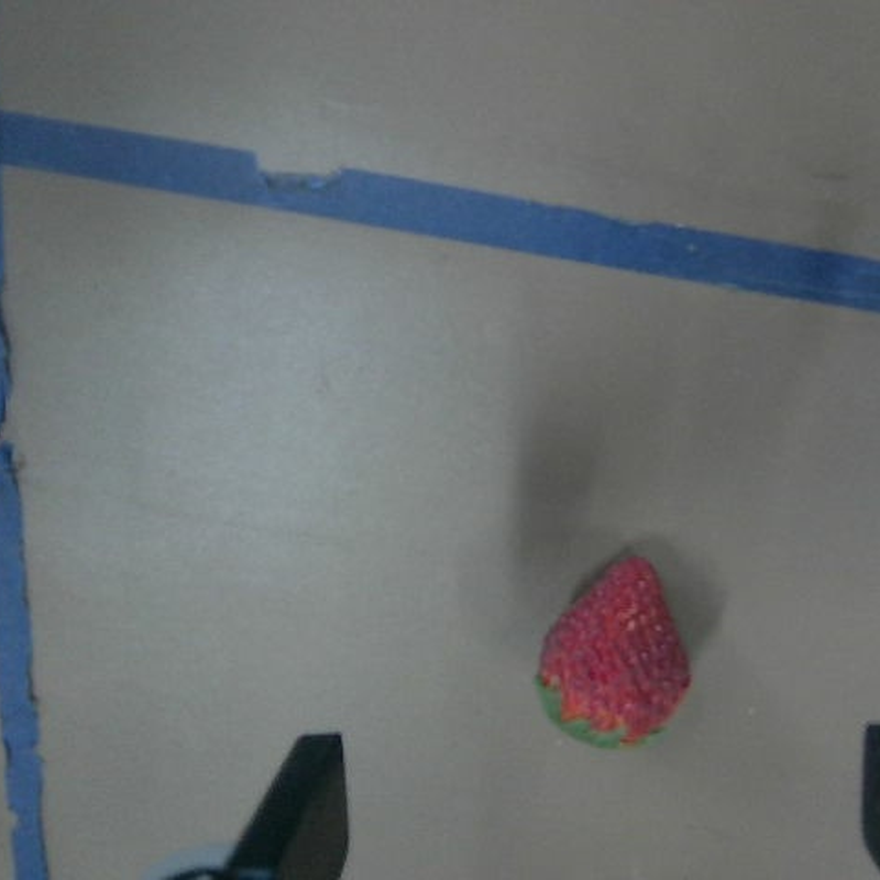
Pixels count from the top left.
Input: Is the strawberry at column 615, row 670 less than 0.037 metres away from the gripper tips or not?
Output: Yes
